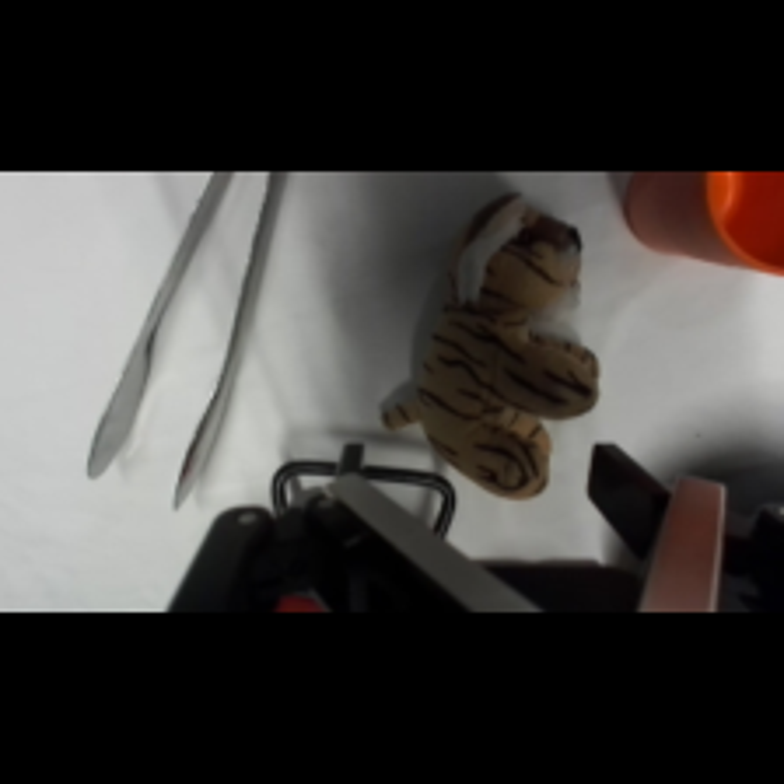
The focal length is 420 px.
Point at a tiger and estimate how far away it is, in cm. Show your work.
Location: (484, 386)
Endpoints: (461, 471), (570, 229)
Size in the image = √((570 - 461)² + (471 - 229)²) = 265 px
Actual size ≈ 12.2 cm
Distance = focal length × actual size / size in the image = 420 × 12.2 / 265 = 19.3 cm
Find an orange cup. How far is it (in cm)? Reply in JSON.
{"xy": [736, 218], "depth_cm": 21.8}
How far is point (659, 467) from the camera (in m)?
0.262
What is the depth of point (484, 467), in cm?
18.9
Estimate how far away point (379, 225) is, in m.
0.233
